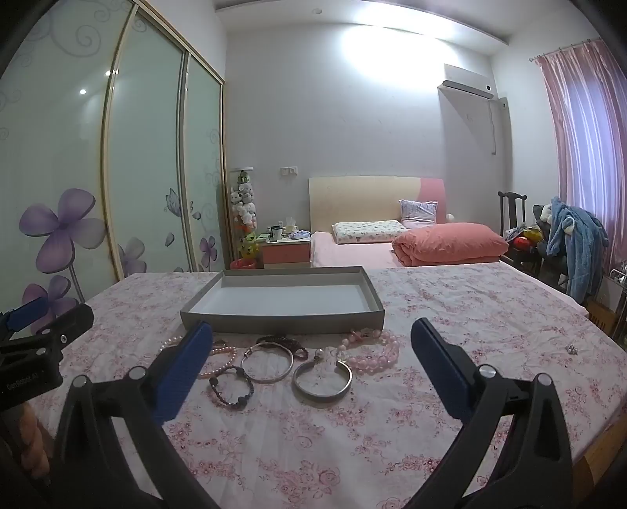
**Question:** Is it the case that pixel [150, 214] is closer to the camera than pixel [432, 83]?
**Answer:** yep

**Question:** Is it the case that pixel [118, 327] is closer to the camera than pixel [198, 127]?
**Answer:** yep

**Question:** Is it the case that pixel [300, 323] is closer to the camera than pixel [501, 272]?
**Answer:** yep

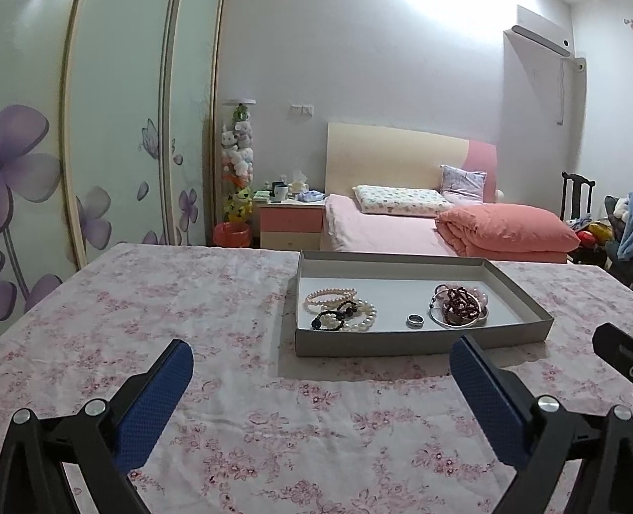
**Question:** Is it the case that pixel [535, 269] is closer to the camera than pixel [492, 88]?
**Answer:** yep

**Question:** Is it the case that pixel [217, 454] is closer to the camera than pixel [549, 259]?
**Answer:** yep

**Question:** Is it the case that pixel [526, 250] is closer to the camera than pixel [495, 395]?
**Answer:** nope

